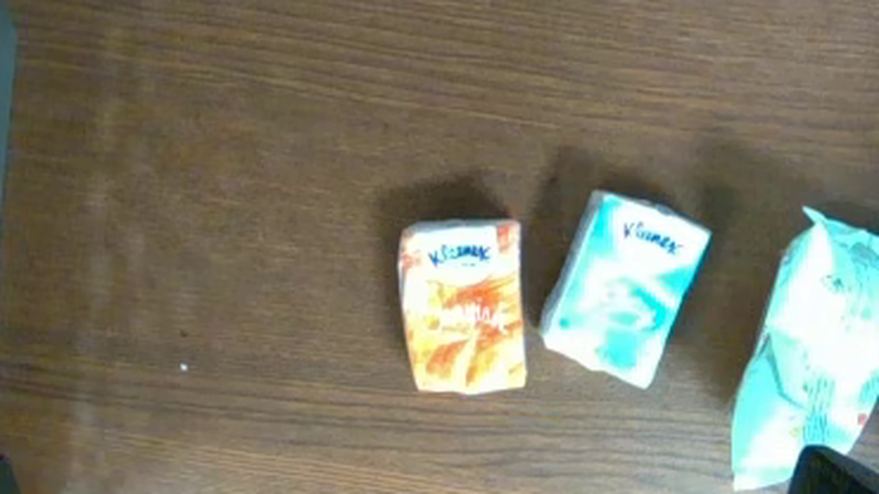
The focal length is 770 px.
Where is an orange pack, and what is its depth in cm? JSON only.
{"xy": [459, 255], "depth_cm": 34.5}
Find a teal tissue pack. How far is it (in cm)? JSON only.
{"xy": [637, 245], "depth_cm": 33.8}
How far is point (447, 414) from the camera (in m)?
0.376
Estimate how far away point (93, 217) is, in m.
0.378
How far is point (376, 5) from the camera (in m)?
0.368
